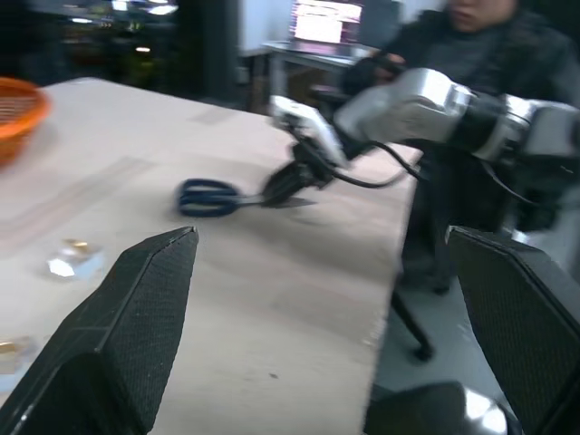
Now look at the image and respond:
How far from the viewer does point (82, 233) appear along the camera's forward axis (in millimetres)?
364

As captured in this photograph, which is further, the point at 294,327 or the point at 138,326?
the point at 294,327

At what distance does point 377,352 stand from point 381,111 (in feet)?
0.716

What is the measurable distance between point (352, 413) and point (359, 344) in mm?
57

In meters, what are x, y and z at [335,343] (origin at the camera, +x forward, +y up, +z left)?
(0.288, -0.099, -0.036)

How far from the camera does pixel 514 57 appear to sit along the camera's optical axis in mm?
883

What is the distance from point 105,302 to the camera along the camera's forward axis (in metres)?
0.063

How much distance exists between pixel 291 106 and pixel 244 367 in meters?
0.245

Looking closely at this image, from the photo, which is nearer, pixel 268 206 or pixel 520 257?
pixel 520 257

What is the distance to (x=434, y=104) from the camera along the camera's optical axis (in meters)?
0.319

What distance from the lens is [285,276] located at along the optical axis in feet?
1.122

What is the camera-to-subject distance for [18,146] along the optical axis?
47.2 cm

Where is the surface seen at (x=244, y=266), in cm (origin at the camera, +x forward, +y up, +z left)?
(34.8, -4.6, 4.5)

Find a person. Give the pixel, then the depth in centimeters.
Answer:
(489, 37), 92.1 centimeters

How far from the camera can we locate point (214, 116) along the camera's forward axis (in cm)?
68.9

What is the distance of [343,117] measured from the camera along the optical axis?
1.239ft

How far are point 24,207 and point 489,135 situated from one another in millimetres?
492
